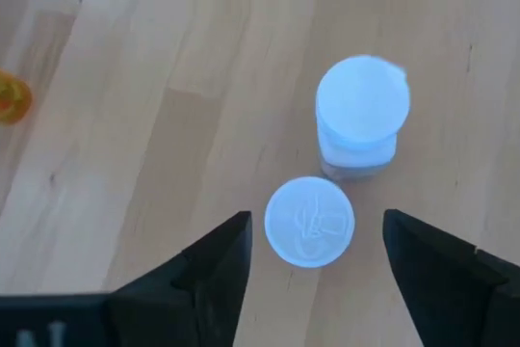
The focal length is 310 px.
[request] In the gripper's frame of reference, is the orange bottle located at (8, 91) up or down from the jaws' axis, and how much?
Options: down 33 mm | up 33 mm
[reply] up 33 mm
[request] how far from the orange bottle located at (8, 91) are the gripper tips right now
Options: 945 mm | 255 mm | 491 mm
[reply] 255 mm
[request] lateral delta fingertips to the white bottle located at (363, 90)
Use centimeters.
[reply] right 1.9 cm
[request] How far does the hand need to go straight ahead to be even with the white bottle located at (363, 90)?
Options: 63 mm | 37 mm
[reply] 37 mm
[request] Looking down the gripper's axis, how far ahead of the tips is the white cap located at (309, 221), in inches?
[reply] 0.7 in
